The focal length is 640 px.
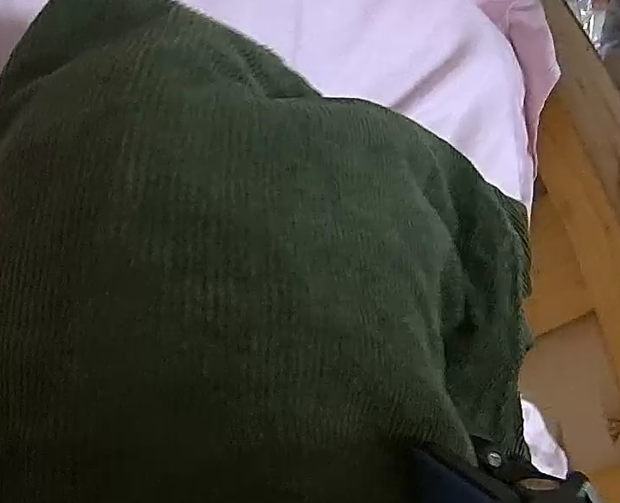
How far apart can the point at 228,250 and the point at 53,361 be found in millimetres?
45

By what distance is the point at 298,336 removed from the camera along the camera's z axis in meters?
0.14

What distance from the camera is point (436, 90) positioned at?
433 millimetres

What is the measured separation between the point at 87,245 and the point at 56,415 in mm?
38

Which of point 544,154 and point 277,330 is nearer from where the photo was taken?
point 277,330

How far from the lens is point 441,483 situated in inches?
4.82

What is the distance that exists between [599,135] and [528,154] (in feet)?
0.37

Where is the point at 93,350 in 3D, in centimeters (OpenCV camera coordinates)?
(-4.5, 2.1, 12.7)

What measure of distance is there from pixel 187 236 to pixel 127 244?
13mm

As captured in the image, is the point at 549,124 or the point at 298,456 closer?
the point at 298,456

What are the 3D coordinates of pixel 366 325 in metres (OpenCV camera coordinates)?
(0.013, 0.017, 0.145)

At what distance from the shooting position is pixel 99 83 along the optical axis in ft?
0.49

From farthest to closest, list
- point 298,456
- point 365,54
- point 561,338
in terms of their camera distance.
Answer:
1. point 561,338
2. point 365,54
3. point 298,456

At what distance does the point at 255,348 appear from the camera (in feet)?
0.43

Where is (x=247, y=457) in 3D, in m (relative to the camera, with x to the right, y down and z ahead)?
(-0.012, 0.042, 0.125)

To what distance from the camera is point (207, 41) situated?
16.7 cm

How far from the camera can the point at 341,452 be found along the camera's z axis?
13.1 cm

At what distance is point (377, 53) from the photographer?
41.1 centimetres

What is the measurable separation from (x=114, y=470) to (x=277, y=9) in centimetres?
29.4

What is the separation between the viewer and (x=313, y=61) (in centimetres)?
36.6

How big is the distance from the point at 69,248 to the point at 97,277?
10 mm

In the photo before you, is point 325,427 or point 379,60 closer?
point 325,427

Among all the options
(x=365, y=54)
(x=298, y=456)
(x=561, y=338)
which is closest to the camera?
(x=298, y=456)
